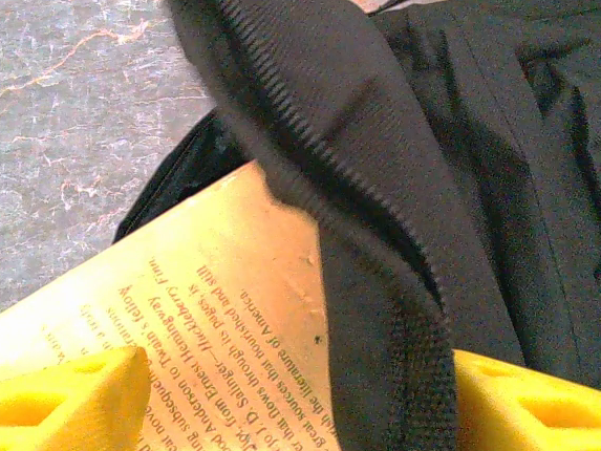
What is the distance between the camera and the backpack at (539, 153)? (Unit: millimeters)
roughly 204mm
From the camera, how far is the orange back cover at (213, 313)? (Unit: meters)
roughly 0.10m
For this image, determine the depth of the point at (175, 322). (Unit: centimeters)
roughly 10cm
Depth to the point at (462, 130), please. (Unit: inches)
roughly 9in
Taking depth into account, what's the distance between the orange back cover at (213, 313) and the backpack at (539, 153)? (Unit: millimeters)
roughly 182mm
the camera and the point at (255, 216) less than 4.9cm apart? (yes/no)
no
